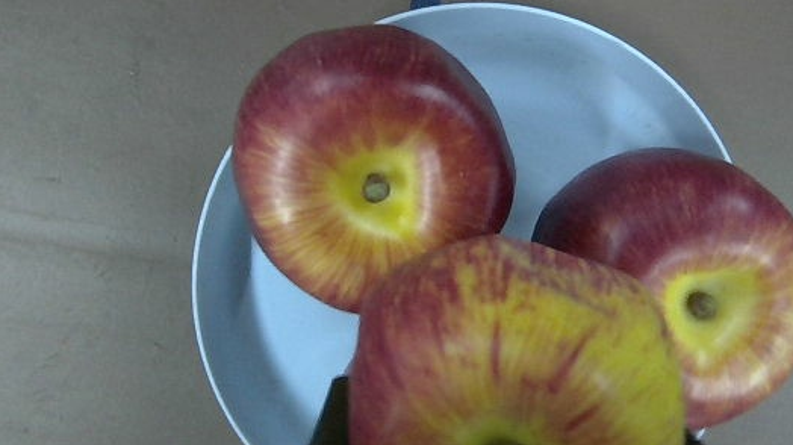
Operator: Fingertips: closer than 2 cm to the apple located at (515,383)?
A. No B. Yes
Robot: A. No
